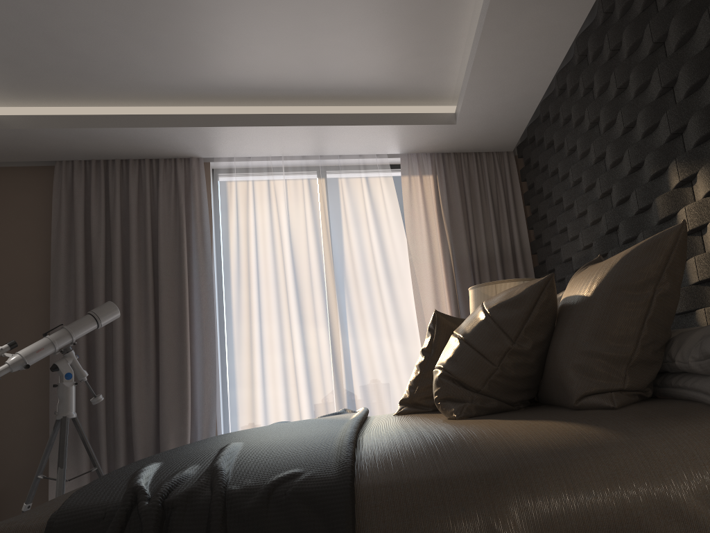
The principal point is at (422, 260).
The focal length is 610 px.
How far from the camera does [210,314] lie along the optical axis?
4262mm

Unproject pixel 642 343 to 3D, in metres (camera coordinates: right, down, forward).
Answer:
(0.59, 0.22, 1.64)

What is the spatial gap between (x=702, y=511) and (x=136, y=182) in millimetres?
4231

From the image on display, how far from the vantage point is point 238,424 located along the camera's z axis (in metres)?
4.19

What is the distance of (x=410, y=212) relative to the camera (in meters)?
4.77

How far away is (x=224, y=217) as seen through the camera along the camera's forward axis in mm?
4468

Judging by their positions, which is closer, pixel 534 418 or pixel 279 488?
pixel 279 488

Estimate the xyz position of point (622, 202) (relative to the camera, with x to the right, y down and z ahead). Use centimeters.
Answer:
(100, -29, 305)

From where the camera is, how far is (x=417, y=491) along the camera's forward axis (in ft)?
3.88

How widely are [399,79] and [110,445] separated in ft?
9.99

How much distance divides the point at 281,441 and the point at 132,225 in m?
3.28

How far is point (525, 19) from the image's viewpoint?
3156 mm

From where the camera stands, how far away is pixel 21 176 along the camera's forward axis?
4.30m

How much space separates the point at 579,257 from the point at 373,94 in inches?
70.2

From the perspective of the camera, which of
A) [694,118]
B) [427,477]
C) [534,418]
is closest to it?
[427,477]

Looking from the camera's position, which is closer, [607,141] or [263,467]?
[263,467]

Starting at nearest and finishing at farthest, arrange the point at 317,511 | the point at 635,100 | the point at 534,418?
the point at 317,511 < the point at 534,418 < the point at 635,100

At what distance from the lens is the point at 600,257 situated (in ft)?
7.39

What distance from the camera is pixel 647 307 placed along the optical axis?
1.65 meters

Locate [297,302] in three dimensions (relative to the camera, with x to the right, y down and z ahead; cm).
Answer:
(-92, 31, 450)

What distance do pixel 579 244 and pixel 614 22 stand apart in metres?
1.32

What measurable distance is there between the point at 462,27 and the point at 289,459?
9.38 feet

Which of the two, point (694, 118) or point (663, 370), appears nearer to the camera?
point (663, 370)
